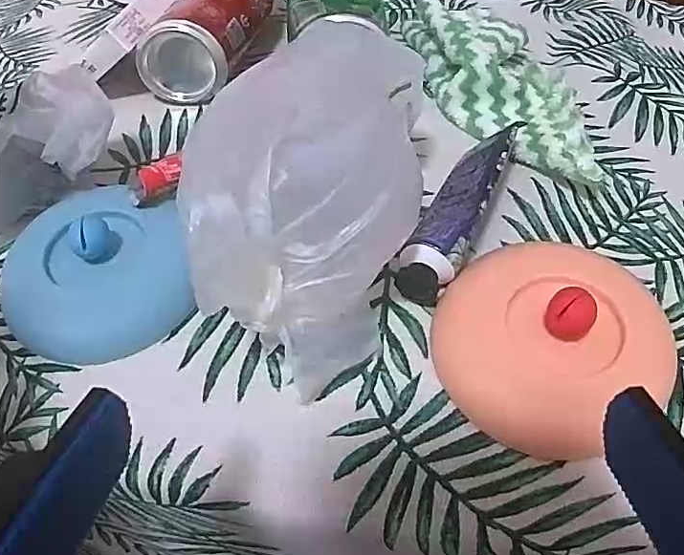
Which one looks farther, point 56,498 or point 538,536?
point 538,536

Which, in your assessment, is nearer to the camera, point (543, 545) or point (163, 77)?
point (543, 545)

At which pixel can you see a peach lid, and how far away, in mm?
[552, 348], 197 mm

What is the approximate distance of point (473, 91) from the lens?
11.82 inches

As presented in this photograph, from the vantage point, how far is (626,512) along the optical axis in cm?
16.6

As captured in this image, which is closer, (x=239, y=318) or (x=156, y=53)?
(x=239, y=318)

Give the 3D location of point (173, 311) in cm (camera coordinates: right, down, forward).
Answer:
(-6.4, 1.4, 22.0)

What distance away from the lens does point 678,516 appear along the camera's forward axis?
0.077 m

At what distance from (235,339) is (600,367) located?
0.132 meters

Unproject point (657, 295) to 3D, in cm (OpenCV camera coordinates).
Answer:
(13.3, 1.0, 22.6)

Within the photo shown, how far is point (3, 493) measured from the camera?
0.075 m

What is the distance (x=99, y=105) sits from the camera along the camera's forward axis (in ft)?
0.789

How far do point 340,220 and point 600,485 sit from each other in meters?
0.121

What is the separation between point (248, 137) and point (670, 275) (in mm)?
187

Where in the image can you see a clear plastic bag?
(298,209)

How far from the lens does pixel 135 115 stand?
32.1 centimetres

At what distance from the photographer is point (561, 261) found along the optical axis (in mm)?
226

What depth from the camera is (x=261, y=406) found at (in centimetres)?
19.7

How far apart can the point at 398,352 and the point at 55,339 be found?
0.130 metres
